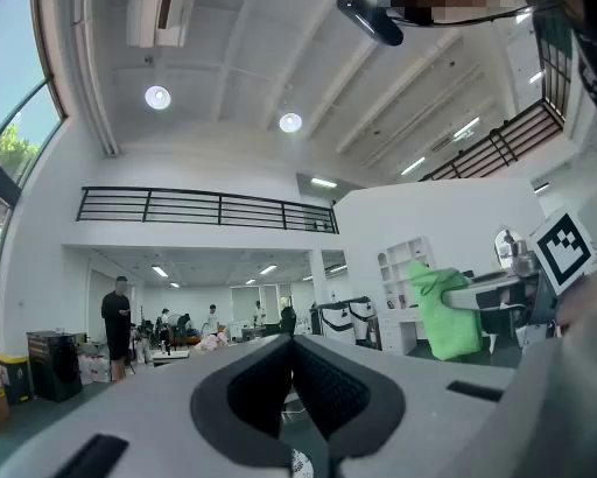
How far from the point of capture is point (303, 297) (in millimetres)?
8127

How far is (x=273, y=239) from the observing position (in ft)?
11.90

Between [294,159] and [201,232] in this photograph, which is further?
[294,159]

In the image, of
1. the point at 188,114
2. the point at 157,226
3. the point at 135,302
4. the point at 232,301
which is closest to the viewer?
the point at 157,226

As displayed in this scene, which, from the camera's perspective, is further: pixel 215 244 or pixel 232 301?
pixel 232 301

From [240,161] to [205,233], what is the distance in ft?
7.46

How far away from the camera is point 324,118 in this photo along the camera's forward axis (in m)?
4.81

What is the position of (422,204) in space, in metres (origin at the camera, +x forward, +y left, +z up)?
(2.725, -2.163, 0.619)

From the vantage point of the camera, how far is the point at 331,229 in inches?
193.47

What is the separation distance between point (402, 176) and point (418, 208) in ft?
18.08

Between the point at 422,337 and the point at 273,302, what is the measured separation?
6.36 m

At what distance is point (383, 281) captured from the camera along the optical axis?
303.2 cm

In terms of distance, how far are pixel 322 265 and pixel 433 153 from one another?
6427mm

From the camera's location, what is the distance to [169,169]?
323.2 cm

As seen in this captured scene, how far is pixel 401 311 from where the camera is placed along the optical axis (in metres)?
2.55

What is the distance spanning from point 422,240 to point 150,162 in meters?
5.64

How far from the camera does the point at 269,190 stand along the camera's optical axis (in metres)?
4.35

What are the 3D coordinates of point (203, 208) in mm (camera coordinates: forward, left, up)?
(3255, 1918, 651)

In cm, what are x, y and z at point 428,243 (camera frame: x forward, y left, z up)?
(259.7, -217.8, -4.3)

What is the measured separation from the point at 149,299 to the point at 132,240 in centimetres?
478.0

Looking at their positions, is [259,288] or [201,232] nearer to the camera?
[201,232]

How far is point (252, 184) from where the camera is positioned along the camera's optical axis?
13.608 ft

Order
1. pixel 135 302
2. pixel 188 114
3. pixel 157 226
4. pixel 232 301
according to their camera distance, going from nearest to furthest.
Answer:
pixel 157 226, pixel 188 114, pixel 135 302, pixel 232 301
